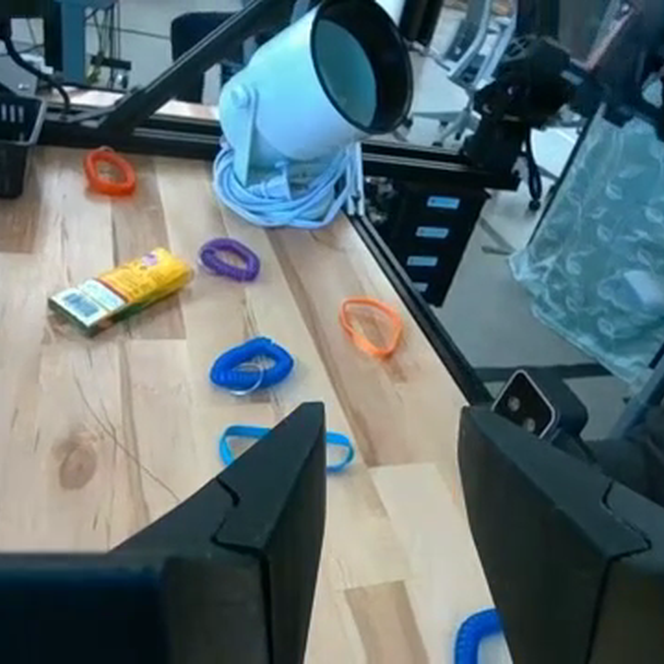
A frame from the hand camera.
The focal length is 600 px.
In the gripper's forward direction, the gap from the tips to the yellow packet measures 30.1 cm.
